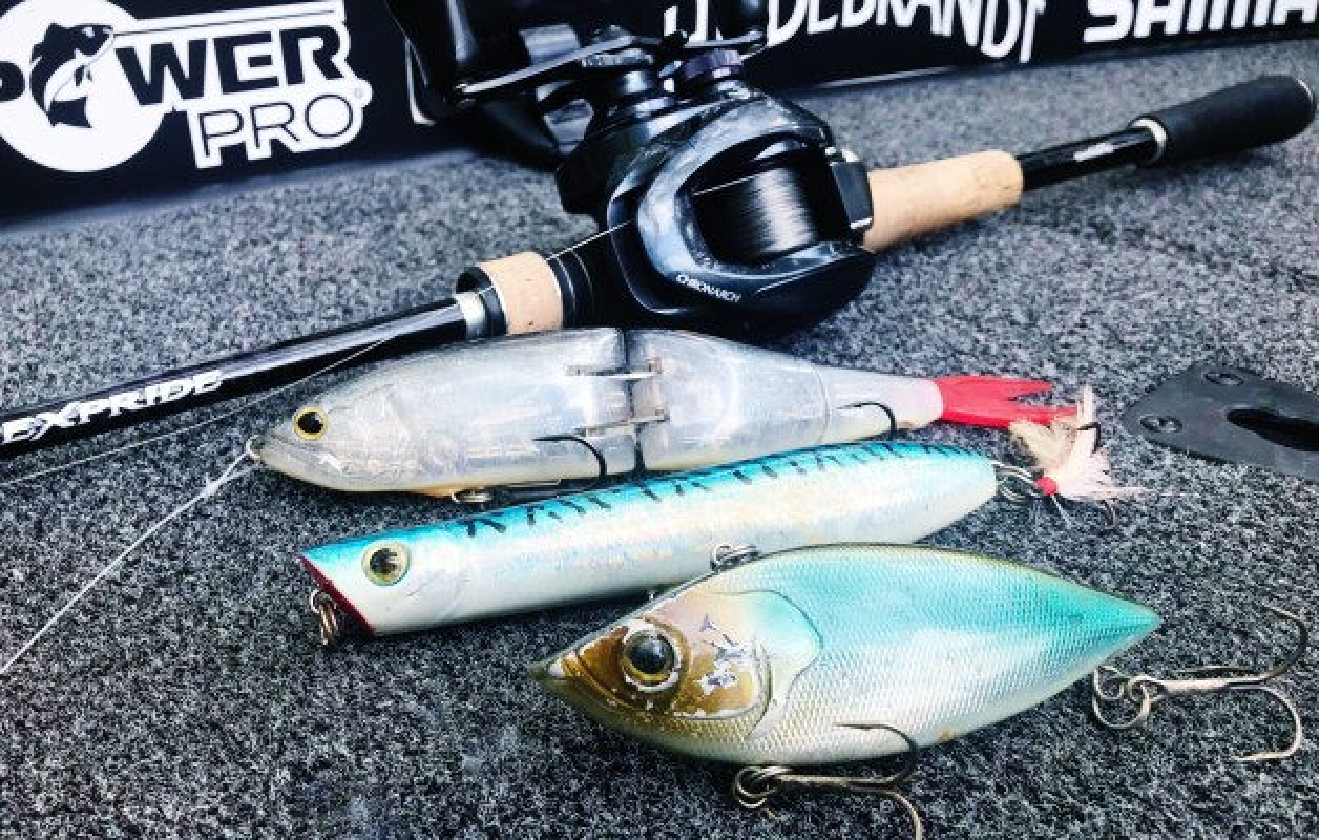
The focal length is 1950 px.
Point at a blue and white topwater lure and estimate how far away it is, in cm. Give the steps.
Location: (643, 532)
Edge pixels: (316, 595), (996, 469)
Size in the image = √((996 - 316)² + (595 - 469)²) = 692 px
Real size ≈ 14.9 cm
Depth = focal length × real size / size in the image = 1950 × 14.9 / 692 = 42.0 cm
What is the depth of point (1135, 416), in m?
0.497
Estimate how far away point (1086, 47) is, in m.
0.758
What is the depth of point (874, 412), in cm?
47.5
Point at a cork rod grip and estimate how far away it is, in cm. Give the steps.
Location: (939, 194)
Edge pixels: (874, 215), (1019, 171)
Size in the image = √((1019 - 874)² + (215 - 171)²) = 152 px
Real size ≈ 4.4 cm
Depth = focal length × real size / size in the image = 1950 × 4.4 / 152 = 56.4 cm
